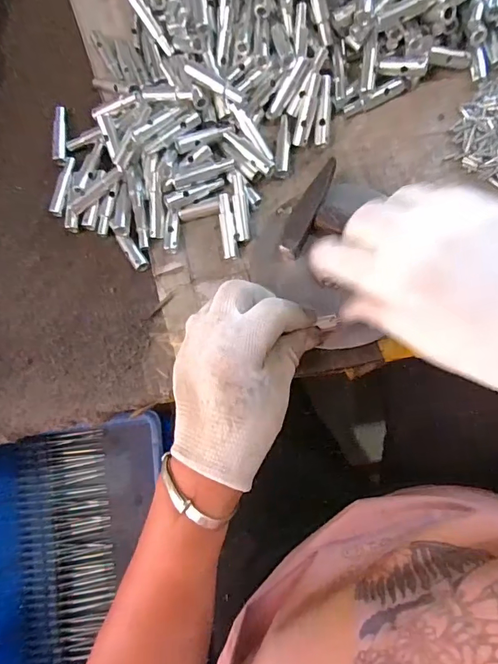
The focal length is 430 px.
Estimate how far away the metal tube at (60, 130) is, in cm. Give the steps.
Edges: (59, 105), (59, 162)
Physical span ≈ 4.9 cm
Apparent span = 162 - 105 = 57 px
Distance from the camera = focal length · physical span / apparent span = 430 · 4.9 / 57 = 37.0 cm
